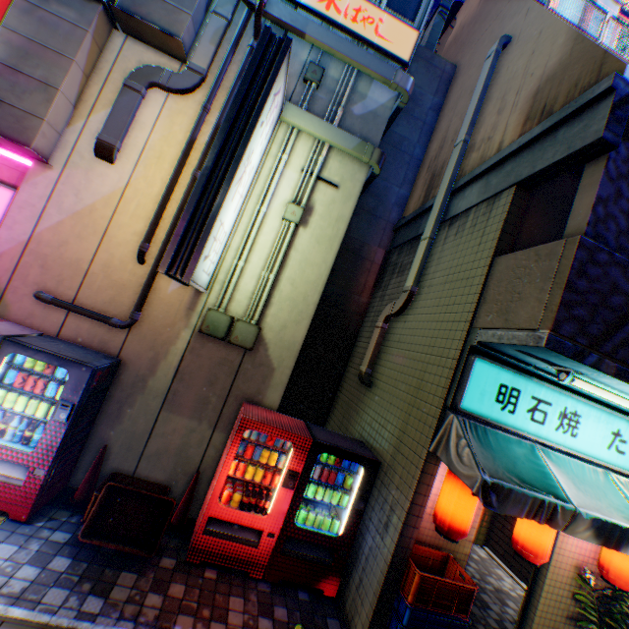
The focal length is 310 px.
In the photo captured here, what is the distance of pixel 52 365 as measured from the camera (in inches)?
165

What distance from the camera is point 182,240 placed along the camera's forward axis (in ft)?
12.3

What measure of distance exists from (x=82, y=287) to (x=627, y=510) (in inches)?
325

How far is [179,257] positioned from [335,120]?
13.1 feet

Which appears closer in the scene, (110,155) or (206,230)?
(206,230)

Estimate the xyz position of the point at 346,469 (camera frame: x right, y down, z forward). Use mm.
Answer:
(499, 2419, 4914)

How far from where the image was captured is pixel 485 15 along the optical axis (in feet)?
28.1

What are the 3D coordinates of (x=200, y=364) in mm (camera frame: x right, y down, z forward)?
(-1924, 834, 5285)

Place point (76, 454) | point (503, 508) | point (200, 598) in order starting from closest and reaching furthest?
point (503, 508) → point (200, 598) → point (76, 454)

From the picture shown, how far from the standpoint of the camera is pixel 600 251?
327 centimetres

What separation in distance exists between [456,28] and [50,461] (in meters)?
16.0

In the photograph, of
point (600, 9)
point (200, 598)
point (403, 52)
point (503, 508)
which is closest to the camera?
point (503, 508)

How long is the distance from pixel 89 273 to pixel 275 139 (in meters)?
3.85

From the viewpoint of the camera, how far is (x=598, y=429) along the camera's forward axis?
4.44 metres

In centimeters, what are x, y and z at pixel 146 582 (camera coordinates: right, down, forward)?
(-204, 326, 382)

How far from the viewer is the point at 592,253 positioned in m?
3.25

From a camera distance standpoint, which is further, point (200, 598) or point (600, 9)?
point (600, 9)

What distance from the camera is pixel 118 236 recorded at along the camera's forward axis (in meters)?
5.10

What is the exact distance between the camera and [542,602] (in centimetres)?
509

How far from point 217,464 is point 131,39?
7.21 metres

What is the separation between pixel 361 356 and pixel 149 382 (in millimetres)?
4587

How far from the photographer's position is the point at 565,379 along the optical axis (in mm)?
3691

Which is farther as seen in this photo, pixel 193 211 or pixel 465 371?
pixel 465 371
